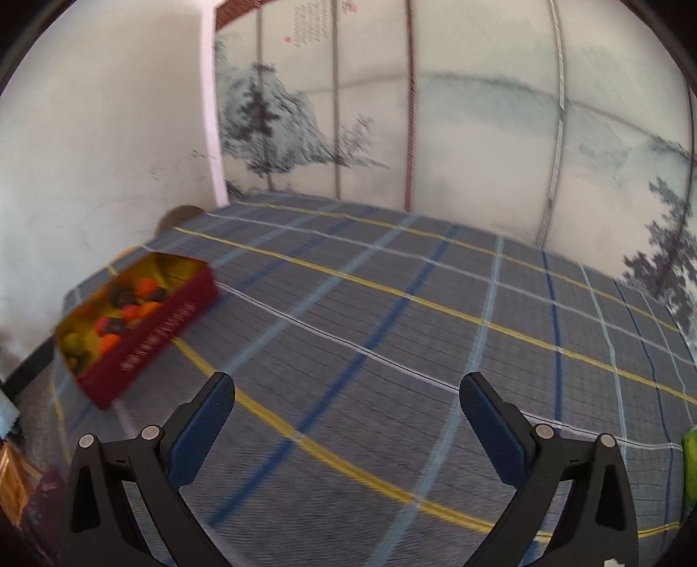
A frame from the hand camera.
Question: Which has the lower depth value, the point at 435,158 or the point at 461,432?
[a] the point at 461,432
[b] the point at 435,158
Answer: [a]

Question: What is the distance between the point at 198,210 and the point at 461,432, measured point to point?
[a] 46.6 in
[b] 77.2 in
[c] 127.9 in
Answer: [b]

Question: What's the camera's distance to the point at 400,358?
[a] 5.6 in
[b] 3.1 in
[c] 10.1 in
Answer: [c]

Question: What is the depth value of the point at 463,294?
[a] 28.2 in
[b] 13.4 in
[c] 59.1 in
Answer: [b]

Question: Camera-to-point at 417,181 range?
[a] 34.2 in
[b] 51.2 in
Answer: [a]

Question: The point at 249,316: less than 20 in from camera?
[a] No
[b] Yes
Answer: [b]

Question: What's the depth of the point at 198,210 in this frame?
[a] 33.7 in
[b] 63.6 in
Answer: [b]

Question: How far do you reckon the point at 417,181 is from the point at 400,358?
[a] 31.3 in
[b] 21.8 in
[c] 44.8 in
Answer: [a]

